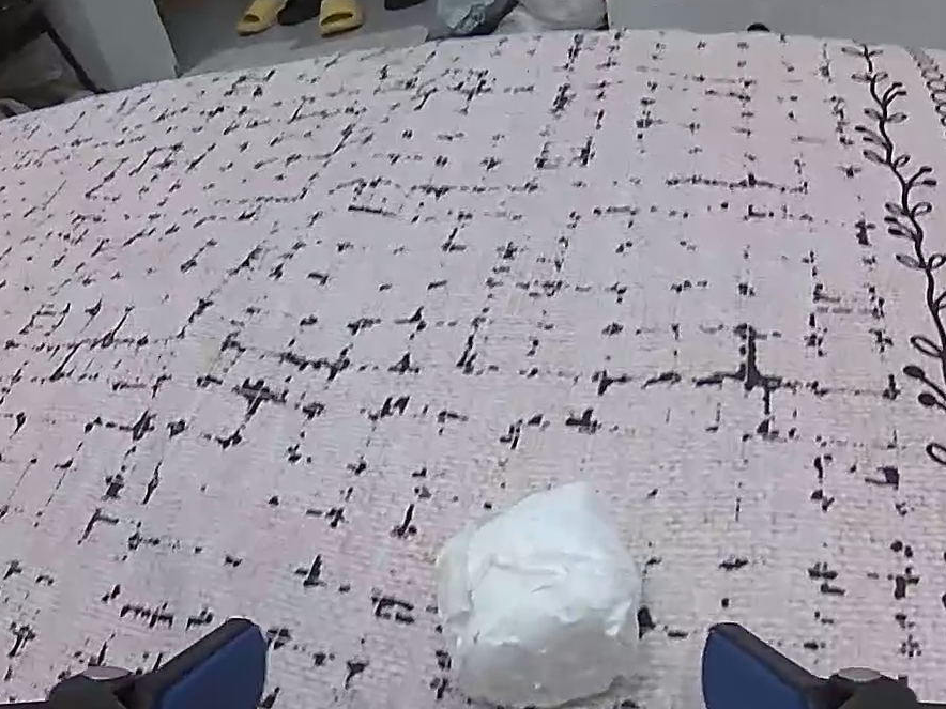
Operator: To pick up the crumpled white paper ball, how wide is it across, in centimetres? Roughly is fine. Reply in plain English.
Robot: 4 cm or so.
Operator: How far from the camera would you say the crumpled white paper ball is, in centimetres? Roughly is fine. Reply in plain English.
Robot: Its depth is about 16 cm.
